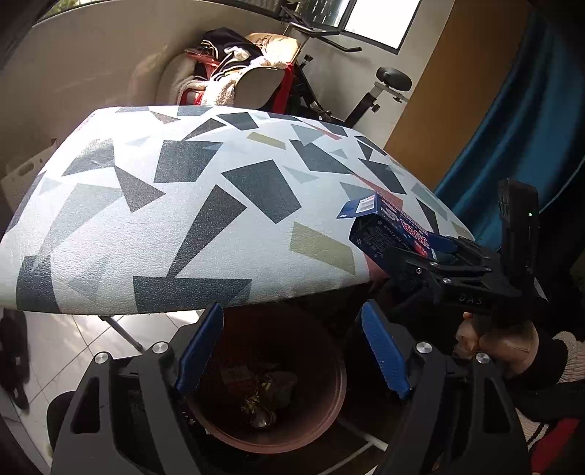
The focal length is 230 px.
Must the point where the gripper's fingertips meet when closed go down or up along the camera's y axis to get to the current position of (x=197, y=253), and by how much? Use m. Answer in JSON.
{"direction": "up", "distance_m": 0.024}

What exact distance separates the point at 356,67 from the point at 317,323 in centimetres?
154.1

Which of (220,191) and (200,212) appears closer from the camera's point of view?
(200,212)

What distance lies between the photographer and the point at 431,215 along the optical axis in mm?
454

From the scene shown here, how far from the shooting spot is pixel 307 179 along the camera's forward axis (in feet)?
1.239

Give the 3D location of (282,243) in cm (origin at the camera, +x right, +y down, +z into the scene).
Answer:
(-1.0, 0.0, 26.2)

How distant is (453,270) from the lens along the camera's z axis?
0.450 ft

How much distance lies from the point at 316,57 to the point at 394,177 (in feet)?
4.393

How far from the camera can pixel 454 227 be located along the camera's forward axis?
1.519 ft

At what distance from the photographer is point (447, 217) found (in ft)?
1.598

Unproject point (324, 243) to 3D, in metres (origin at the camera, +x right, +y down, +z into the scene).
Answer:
(0.042, 0.000, 0.282)

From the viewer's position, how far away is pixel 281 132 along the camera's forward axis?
0.506 m

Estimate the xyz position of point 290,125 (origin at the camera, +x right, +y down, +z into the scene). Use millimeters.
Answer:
(-2, -325, 564)

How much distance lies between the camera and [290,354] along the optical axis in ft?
1.433

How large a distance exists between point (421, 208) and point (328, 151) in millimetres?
259

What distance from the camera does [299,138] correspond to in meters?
0.508

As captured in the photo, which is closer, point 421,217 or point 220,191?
point 220,191

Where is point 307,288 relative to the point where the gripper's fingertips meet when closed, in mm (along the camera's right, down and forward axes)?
(18, 15, 110)

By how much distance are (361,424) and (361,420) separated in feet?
0.052

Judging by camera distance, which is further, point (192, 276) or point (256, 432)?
point (256, 432)

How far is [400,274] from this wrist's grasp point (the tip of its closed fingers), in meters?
0.114

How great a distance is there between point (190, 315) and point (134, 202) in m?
0.513

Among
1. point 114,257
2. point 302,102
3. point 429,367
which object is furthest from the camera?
point 302,102

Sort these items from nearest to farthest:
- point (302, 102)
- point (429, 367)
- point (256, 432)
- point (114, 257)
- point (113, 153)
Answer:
point (429, 367) < point (114, 257) < point (113, 153) < point (256, 432) < point (302, 102)

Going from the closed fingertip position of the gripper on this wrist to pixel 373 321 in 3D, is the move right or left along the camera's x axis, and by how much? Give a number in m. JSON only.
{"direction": "right", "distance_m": 0.041}

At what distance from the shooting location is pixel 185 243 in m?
0.221

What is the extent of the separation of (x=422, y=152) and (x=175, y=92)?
115.5 centimetres
